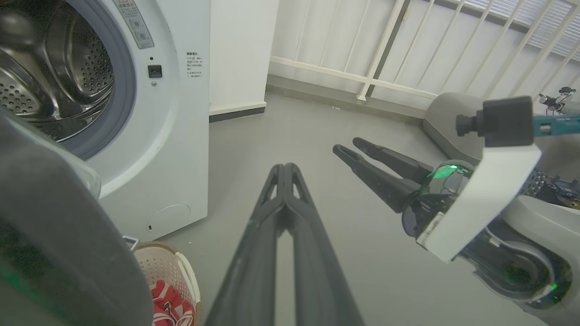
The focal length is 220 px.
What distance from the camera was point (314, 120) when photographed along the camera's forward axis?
1.454m

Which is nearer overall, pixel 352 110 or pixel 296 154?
pixel 296 154

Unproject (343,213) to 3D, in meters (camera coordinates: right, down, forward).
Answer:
(0.215, 0.219, 0.873)

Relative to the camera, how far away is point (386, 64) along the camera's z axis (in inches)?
64.19

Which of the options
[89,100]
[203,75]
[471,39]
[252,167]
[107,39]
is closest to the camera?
[107,39]

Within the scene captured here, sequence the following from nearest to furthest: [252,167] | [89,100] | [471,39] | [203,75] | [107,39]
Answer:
[107,39], [203,75], [89,100], [252,167], [471,39]

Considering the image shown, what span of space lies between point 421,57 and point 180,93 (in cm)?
172.1

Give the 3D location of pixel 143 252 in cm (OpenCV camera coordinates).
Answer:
(-31.8, 20.9, 48.3)

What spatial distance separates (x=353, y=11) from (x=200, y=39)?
56.51 inches

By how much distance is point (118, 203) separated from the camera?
481 mm

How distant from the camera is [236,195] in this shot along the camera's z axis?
0.834 meters

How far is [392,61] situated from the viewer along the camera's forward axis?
1.607 metres

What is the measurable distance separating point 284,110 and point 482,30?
1392 millimetres

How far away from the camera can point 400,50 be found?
155.1 centimetres

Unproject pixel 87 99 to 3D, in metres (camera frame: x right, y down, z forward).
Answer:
(-0.624, -0.181, 0.672)

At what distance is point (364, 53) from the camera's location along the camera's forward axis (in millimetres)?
1608

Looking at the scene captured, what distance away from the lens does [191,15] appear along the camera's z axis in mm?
370

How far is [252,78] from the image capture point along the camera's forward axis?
1.271 metres

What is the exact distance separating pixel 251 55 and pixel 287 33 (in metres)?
0.621

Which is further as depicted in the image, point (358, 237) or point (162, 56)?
point (358, 237)

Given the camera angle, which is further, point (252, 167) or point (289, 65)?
point (289, 65)

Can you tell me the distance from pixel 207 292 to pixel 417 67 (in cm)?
184.8

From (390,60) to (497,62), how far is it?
71.3cm
